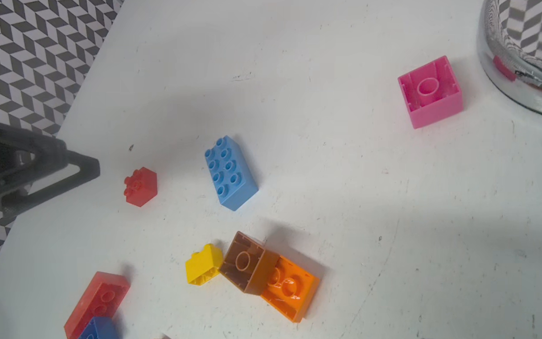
From the camera, how far is the point at (187, 100)? [m] No need to be exact.
0.38 metres
From the camera, how far is the point at (132, 120)? [m] No need to be exact.
0.43 metres
From the camera, how far is the point at (242, 3)? [m] No need to be exact.
0.40 metres
